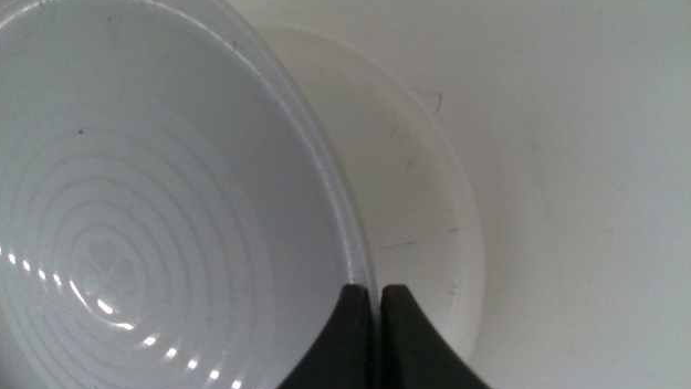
Of the spot at pixel column 435, row 130 and the spot at pixel column 148, row 251, which has the smaller depth?
spot at pixel column 148, row 251

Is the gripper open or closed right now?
closed or nearly closed

Looking at this photo, what's the depth of the spot at pixel column 94, row 51 (cm)? Roughly is fine. Digits only.
14

What is the distance between the camera and the white bowl at column 422, row 218 (cm)? Roughly is fine. Digits only.
19

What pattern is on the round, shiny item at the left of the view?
concentric rings

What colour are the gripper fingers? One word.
black

